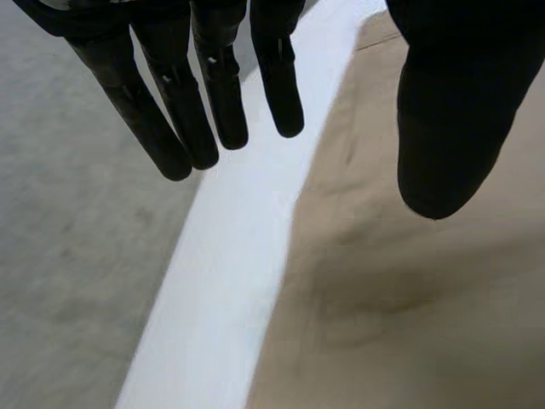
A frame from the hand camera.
1. how far apart pixel column 106, row 120 and pixel column 8, row 201
[A] 212 millimeters [B] 1739 millimeters [C] 863 millimeters [D] 428 millimeters
A
2. Pixel column 269, row 197 or pixel column 126, row 303, which one's closer?
[A] pixel column 269, row 197 [B] pixel column 126, row 303
A
3. Report the depth value at pixel column 8, row 201.
[A] 292 millimeters [B] 461 millimeters
B
4. Is pixel column 53, row 313 nearer than 200 millimeters to the camera or not?
[A] Yes [B] No
B
